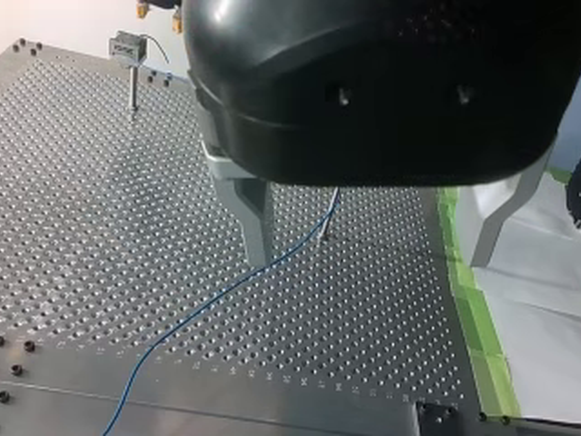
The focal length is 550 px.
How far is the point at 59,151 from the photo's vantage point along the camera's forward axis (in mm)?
840

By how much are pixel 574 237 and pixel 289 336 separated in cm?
64.5

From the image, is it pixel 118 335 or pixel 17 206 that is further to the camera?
pixel 17 206

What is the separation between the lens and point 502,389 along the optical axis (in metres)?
0.660

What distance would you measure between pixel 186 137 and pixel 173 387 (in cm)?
49.1

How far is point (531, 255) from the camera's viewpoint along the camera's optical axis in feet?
3.001

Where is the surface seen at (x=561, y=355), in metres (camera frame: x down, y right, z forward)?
(0.188, 0.372, 0.734)

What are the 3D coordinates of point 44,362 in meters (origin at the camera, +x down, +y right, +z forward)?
(0.145, -0.246, 0.568)

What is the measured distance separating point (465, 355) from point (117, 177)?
54.7 cm

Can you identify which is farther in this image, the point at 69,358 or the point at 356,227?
the point at 356,227

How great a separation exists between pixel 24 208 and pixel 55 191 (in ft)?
0.164

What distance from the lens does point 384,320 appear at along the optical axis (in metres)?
0.709

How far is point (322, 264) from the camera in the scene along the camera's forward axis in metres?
0.771

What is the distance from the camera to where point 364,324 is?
2.290 ft

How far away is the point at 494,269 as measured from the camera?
0.853m

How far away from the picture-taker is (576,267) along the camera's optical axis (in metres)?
0.919

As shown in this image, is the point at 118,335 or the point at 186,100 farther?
the point at 186,100

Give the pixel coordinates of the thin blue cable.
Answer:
(202, 307)
